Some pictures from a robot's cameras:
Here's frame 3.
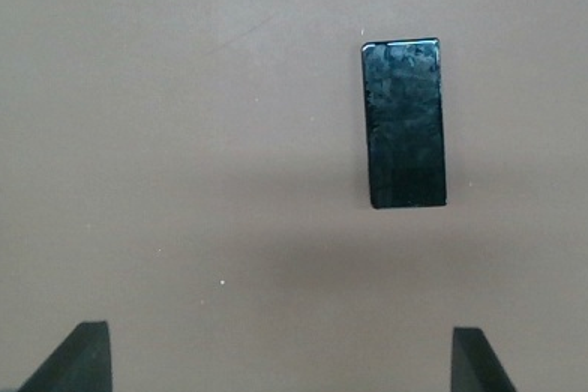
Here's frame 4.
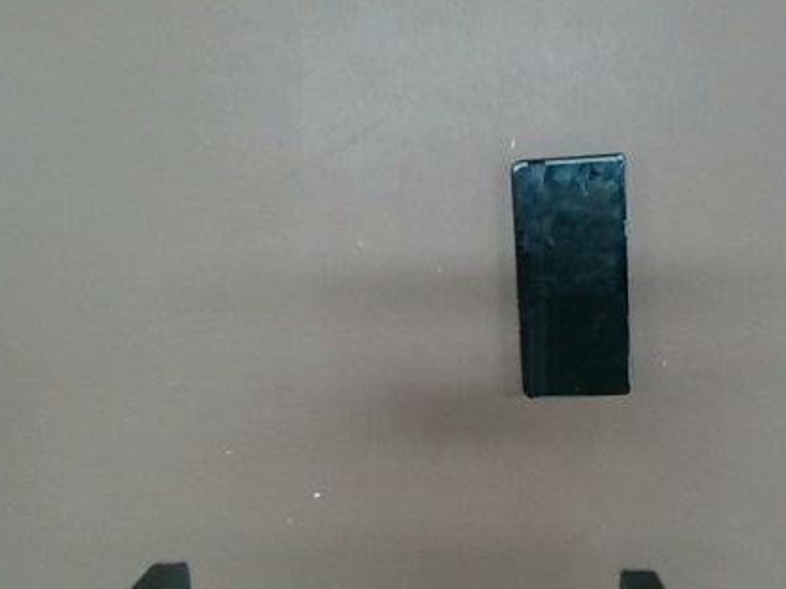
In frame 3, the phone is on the right.
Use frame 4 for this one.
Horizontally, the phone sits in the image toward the right.
